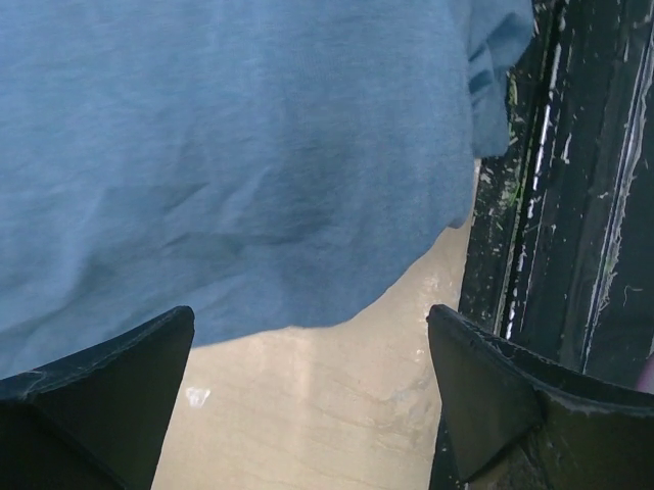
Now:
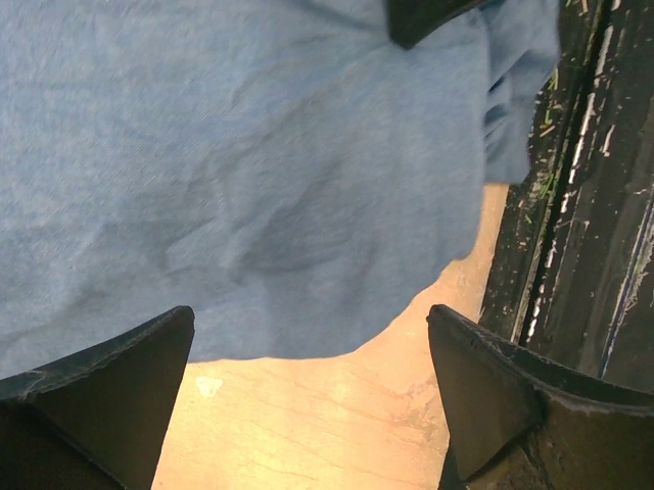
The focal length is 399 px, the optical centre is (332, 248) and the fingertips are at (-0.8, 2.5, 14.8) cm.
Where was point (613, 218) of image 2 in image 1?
[579, 222]
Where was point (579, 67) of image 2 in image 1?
[536, 83]
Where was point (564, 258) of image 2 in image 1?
[535, 262]
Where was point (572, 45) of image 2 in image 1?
[528, 64]
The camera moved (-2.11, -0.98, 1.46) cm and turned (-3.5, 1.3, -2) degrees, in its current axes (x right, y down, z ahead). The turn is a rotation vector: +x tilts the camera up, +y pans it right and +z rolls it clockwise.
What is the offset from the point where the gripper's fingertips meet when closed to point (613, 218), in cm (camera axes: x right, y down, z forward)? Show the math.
Same point in image 1: (579, 222)
Lens distortion: small
With the camera's turn undone = (579, 222) rotated by (3.5, -1.3, 2) degrees = (569, 206)
Shift in x = 569 − 613 = -44 px
Pixels from centre = 569 − 332 = 237 px
Depth = (focal length × move right − pixels from centre × move ahead) / shift = (399 × (-2.11) − 237 × 1.46) / (-44) = (-841.89 − 346.02) / (-44) = -1187.91 / (-44) = 27.0 cm
Right of the camera ≈ 19.3 cm
Down from the camera ≈ -2.0 cm
From the fingertips = (right, down, depth) − fingertips = (19.3, -2.0, 27.0) − (-0.8, 2.5, 14.8) = (20.1, -4.5, 12.2) cm
Would closing now pinch that exact spot? no
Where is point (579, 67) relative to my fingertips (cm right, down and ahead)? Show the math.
Same point in image 1: (536, 83)
Lens distortion: small
With the camera's turn undone = (536, 83) rotated by (3.5, -1.3, 2) degrees = (536, 63)
Shift in x = 536 − 579 = -43 px
Pixels from centre = 536 − 332 = 204 px
Depth = (focal length × move right − pixels from centre × move ahead) / shift = (399 × (-2.11) − 204 × 1.46) / (-43) = (-841.89 − 297.84) / (-43) = -1139.73 / (-43) = 26.5 cm
Right of the camera ≈ 16.7 cm
Down from the camera ≈ -12.2 cm
From the fingertips = (right, down, depth) − fingertips = (16.7, -12.2, 26.5) − (-0.8, 2.5, 14.8) = (17.5, -14.7, 11.7) cm
Would closing now pinch that exact spot? no
